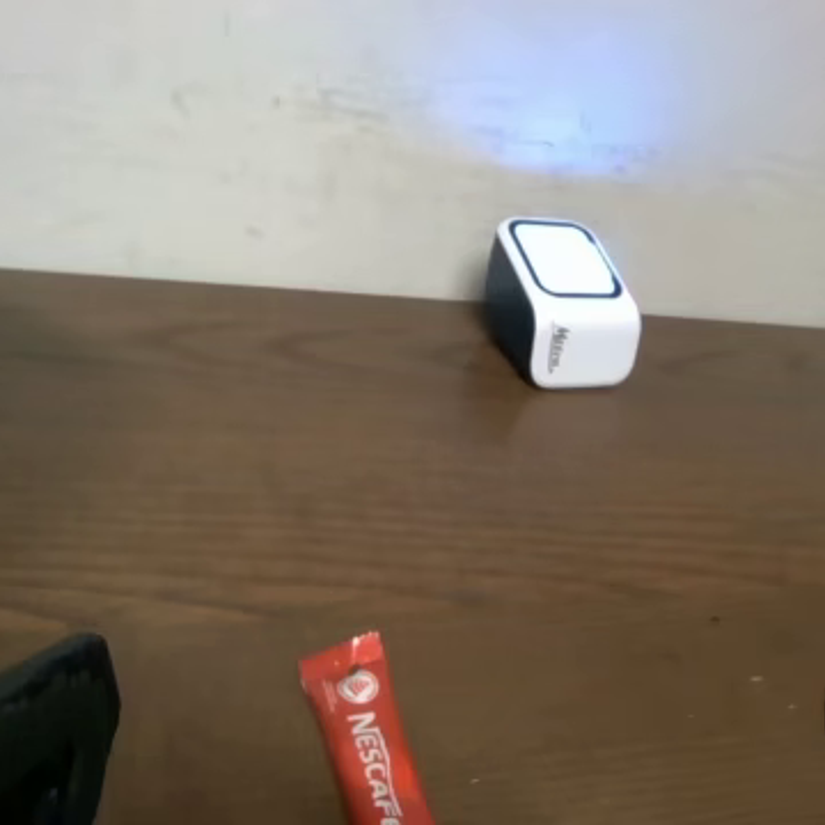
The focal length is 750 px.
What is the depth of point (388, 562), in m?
0.359
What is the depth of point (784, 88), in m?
0.611
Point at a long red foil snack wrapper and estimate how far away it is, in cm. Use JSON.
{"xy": [342, 674], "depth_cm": 28.6}
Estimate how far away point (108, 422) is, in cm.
41.1
